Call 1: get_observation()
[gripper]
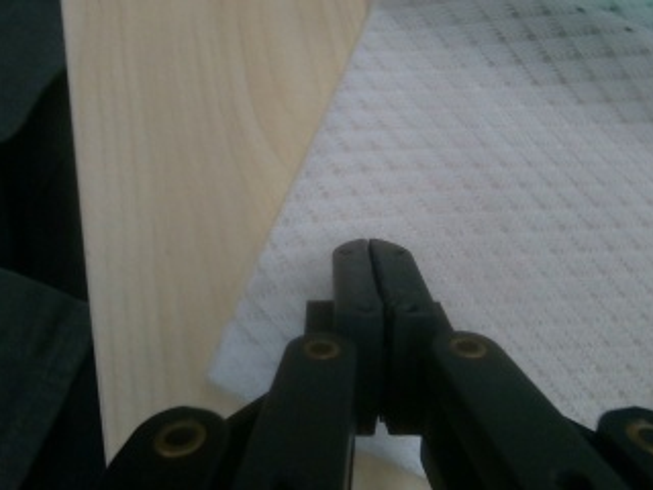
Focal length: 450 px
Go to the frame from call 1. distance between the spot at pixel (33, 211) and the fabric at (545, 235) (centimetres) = 17
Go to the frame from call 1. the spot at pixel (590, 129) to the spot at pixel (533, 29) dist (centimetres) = 3
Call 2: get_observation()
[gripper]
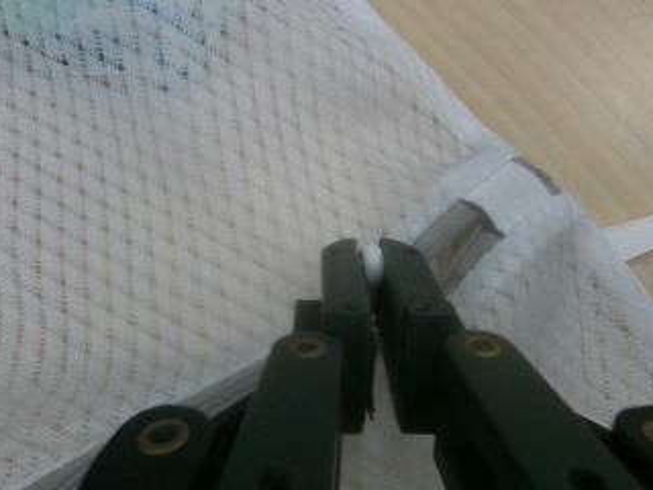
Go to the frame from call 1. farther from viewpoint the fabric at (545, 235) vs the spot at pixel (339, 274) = fabric at (545, 235)
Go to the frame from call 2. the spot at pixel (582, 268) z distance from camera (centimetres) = 12
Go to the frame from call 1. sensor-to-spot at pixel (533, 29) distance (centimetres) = 13
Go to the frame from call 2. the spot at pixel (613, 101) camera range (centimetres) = 16
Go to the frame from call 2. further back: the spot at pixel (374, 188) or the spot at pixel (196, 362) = spot at pixel (374, 188)
